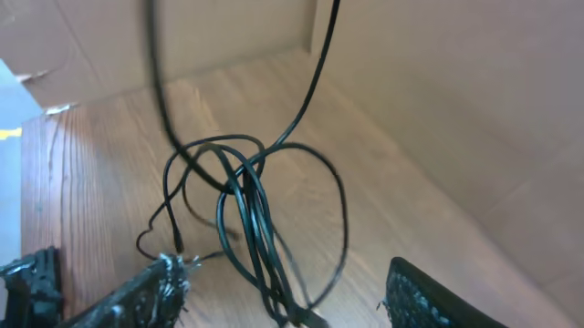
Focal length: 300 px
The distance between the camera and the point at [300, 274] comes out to 530 mm.
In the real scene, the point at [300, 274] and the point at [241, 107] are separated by 468 mm, point to point.
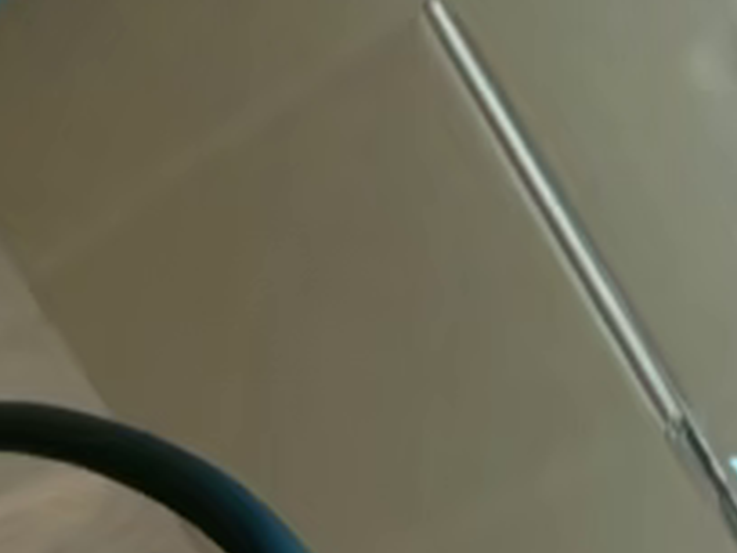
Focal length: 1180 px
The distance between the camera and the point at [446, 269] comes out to 969 mm.
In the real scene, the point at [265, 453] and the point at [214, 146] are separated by 270 mm, point to point.
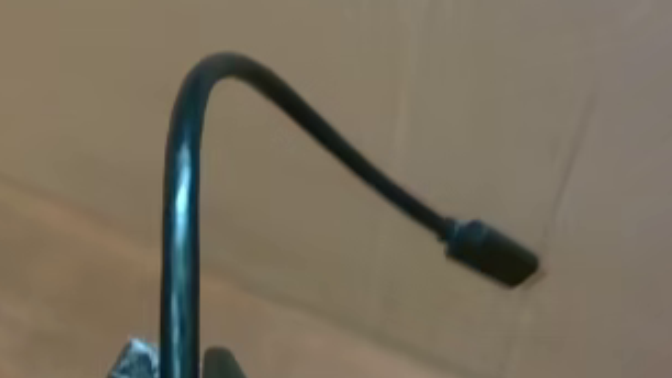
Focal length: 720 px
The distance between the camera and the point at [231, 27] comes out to 657 mm.
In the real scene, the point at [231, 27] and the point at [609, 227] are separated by 361 mm, point to point.
